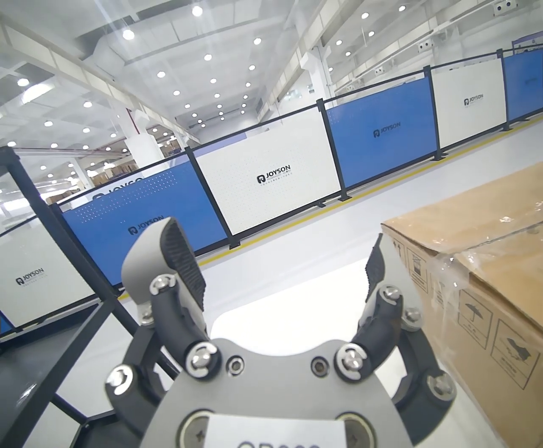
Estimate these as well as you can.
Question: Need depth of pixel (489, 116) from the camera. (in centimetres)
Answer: 241.9cm.

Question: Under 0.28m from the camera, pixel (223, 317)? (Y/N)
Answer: N.

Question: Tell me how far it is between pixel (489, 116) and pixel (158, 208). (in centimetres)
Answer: 427.6cm.

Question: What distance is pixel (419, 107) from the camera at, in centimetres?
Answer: 227.4cm.

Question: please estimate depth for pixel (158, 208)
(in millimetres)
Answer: 2085mm.

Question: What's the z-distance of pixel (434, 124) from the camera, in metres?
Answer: 2.360m.

